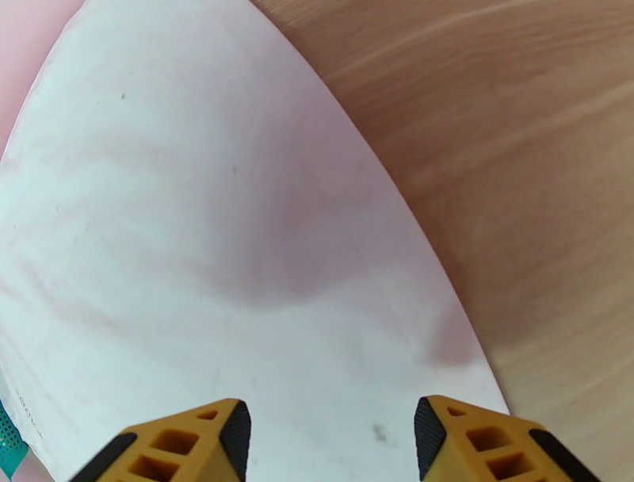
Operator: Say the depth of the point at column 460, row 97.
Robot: About 0.092 m
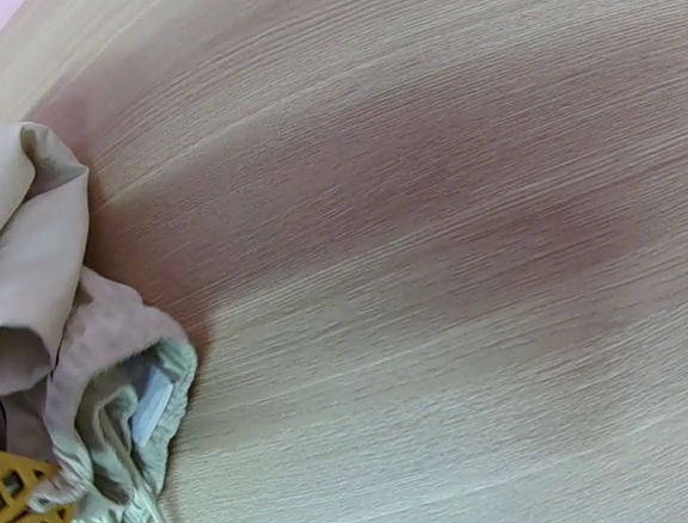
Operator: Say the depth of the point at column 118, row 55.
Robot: About 0.272 m
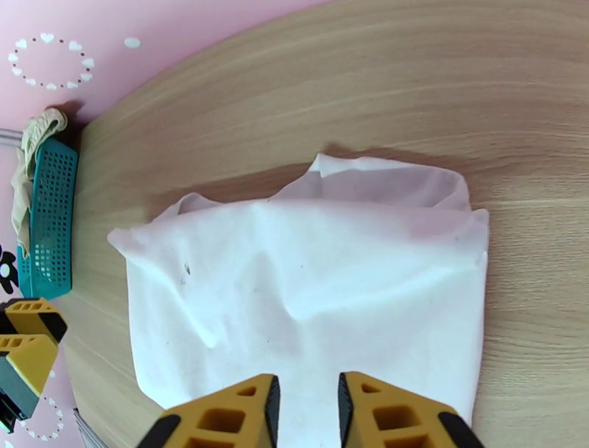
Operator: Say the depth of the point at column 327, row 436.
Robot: About 0.173 m
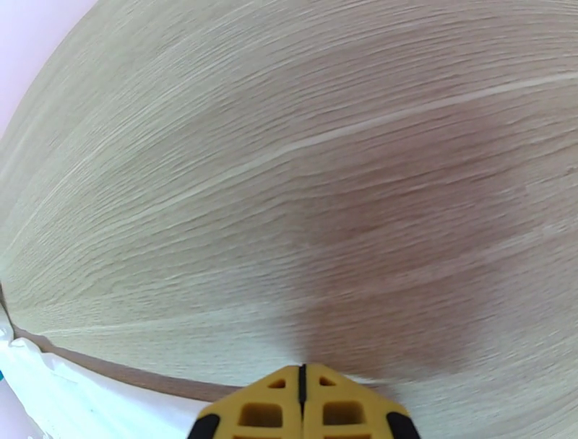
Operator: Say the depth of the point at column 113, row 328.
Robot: About 0.129 m
